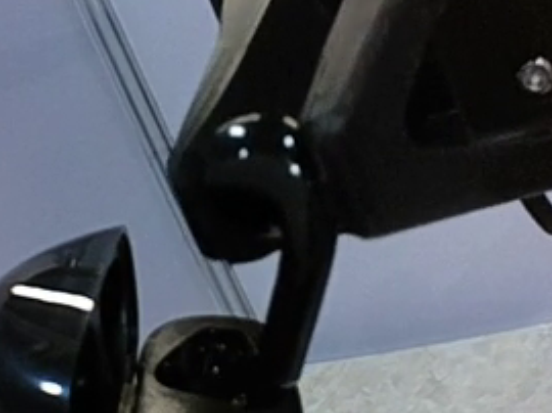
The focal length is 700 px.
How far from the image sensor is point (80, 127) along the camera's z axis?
83.0 cm

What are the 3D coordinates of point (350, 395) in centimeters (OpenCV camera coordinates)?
(8.7, 21.5, 77.5)

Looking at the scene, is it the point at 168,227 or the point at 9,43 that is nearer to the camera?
the point at 9,43

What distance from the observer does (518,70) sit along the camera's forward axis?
0.393ft

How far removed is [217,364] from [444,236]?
2.484ft

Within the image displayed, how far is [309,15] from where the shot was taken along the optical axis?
126mm

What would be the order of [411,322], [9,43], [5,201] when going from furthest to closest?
[411,322], [9,43], [5,201]

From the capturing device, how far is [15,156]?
2.407ft

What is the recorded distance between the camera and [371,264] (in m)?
0.872

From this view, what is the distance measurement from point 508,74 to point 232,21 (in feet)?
0.166

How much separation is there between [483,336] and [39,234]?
1.790ft

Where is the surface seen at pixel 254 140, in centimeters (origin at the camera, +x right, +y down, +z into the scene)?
(-0.2, -0.8, 8.1)

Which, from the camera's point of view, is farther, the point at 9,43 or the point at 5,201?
the point at 9,43

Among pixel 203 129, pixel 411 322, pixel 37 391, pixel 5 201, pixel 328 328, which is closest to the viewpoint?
pixel 37 391

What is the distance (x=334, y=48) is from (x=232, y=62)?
19 millimetres

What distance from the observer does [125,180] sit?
875 millimetres

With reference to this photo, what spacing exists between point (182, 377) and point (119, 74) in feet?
2.852

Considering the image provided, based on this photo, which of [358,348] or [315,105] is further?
[358,348]

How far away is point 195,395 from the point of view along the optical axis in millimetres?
80

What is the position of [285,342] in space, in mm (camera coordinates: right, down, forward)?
(1, 16, 84)

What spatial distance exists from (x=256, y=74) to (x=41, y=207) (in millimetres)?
695

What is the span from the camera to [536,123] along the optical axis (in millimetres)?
122

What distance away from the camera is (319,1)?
13.2 cm
